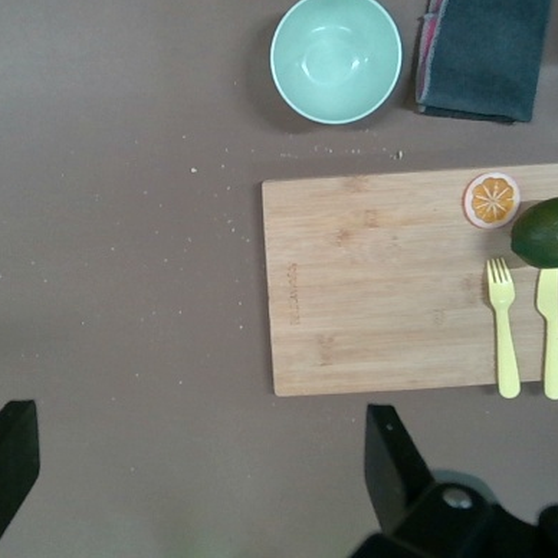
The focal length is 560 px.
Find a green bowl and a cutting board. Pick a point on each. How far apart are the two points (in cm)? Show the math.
Green bowl: at (337, 48), depth ≈ 54.4 cm
Cutting board: at (378, 302), depth ≈ 58.8 cm
Gap in the image plane ≈ 26.1 cm
Depth gap = 58.8 - 54.4 = 4.4 cm
Distance = sqrt(gap in the image plane^2 + depth gap^2) = sqrt(26.1^2 + 4.4^2) = 26.5 cm
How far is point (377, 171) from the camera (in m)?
0.58
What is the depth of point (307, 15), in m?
0.52
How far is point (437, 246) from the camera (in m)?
0.58
